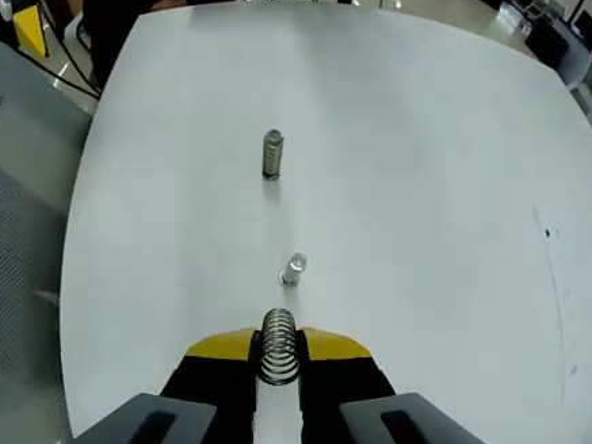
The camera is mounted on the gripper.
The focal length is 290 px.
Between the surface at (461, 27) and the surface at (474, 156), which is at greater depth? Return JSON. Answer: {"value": "surface at (461, 27)"}
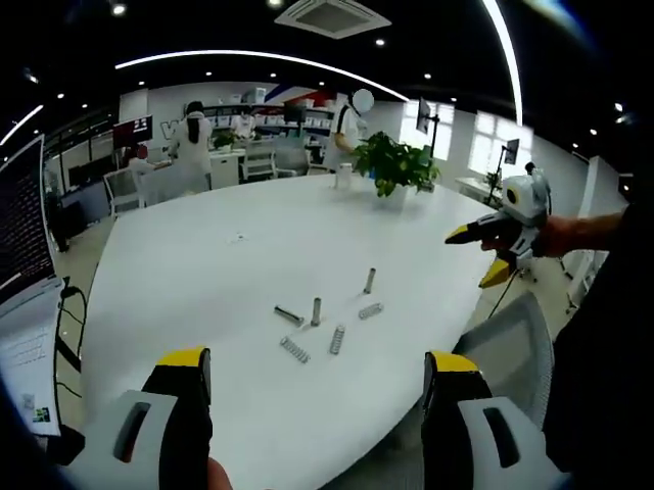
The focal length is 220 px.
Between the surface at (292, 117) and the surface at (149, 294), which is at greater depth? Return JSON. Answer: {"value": "surface at (292, 117)"}
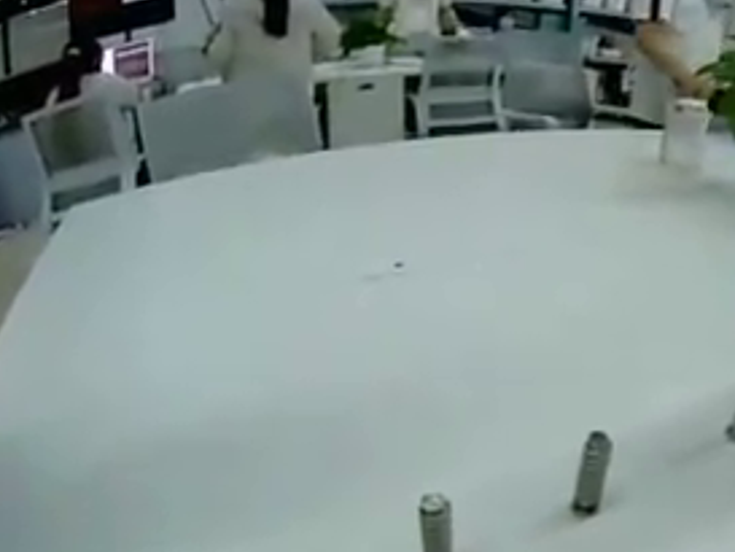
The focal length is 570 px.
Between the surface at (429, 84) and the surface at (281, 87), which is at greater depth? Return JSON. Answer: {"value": "surface at (429, 84)"}
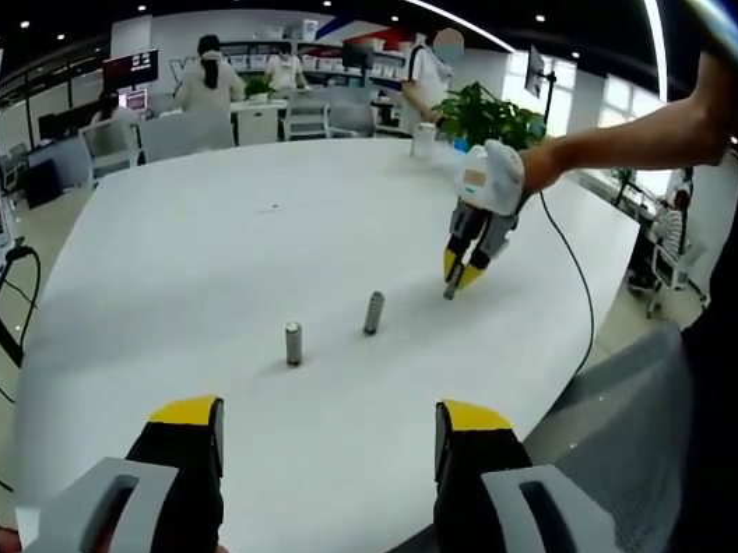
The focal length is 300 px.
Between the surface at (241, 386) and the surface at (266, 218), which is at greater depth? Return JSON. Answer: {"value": "surface at (266, 218)"}
